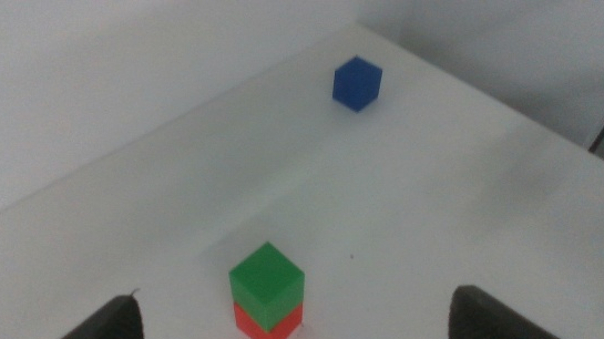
[request] To bring the blue cube at pixel (357, 76) over to the green cube at pixel (265, 277), does the robot need to move it down or up in the image?
[reply] down
[request] Does the green cube at pixel (265, 277) have a width smaller than 5.5 centimeters? Return a boolean.
[reply] false
[request] Moving the green cube at pixel (265, 277) horizontally to reach the blue cube at pixel (357, 76): right or left?
[reply] right
